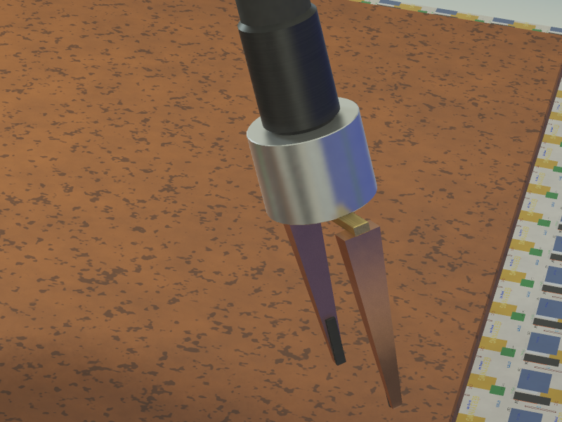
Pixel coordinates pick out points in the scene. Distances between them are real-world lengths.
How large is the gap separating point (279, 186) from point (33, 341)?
692 mm

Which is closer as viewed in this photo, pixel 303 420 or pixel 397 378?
pixel 397 378

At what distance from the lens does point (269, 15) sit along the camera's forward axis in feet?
3.763

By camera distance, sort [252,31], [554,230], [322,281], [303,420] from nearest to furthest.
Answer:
[252,31]
[322,281]
[303,420]
[554,230]

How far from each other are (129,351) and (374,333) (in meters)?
0.655

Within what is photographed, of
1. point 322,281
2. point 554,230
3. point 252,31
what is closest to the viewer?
point 252,31

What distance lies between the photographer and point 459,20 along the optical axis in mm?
2709

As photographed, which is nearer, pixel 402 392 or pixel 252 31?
pixel 252 31

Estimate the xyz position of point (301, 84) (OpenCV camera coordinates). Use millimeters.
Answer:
(11, -69, 1161)

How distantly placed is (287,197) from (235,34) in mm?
1418

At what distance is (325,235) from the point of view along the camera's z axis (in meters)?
2.080

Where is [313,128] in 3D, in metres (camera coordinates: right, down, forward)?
(0.018, -0.045, 1.173)

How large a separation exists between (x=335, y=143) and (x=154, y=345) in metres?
0.704

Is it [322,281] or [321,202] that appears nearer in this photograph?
[321,202]

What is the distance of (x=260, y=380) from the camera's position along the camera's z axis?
1.803 meters

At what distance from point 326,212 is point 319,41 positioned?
94 mm

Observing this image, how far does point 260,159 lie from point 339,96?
125.2 cm

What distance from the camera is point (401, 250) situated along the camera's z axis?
2.067m

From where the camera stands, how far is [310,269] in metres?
1.265

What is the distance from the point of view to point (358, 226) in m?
1.169

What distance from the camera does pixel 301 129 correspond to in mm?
1171

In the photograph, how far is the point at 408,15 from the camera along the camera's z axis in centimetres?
271.0

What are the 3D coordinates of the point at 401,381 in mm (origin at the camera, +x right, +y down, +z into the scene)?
(103, 145, 1825)
